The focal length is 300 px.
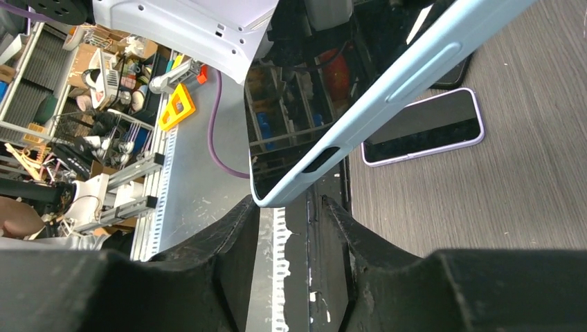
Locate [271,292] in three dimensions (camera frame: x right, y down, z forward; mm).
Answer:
(-37, 193, 461)

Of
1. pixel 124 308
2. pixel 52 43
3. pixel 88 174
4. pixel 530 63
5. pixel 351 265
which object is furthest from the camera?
pixel 52 43

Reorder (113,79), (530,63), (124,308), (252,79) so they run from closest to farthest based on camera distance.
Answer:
(124,308) → (252,79) → (530,63) → (113,79)

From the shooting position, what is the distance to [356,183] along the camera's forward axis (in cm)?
43.4

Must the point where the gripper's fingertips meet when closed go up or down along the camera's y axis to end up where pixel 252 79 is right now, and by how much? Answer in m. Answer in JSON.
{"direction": "up", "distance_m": 0.058}

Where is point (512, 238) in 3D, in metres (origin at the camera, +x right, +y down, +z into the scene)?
(0.225, 0.074, 0.307)

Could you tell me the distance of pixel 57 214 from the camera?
873 mm

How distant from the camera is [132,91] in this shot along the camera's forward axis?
2.58 meters

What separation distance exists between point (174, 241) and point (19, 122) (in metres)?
3.42

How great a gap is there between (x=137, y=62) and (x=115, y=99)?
1.515 feet

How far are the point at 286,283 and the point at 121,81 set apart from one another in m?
2.69

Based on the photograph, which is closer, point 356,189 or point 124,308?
point 124,308

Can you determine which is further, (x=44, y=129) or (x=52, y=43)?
(x=52, y=43)

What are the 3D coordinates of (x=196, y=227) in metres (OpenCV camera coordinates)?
(-0.205, 0.126, 0.619)

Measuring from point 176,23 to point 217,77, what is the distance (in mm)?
380

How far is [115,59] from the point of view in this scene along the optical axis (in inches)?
101.47

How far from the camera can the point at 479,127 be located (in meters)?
0.35

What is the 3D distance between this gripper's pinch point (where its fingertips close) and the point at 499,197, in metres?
0.29

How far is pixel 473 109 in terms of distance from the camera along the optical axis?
357 mm

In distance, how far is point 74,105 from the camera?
3.00 meters

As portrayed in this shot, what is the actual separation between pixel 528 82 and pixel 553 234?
172 millimetres

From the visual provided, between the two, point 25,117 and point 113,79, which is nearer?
point 113,79

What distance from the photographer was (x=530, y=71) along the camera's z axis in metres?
0.34

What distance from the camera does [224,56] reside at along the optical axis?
37.4 centimetres

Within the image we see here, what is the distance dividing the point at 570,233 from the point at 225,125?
589 mm

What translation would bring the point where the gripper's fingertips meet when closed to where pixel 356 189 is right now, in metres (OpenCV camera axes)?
(0.090, 0.015, 0.282)

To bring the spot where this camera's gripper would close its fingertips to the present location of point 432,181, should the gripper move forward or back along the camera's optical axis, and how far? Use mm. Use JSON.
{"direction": "forward", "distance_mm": 222}
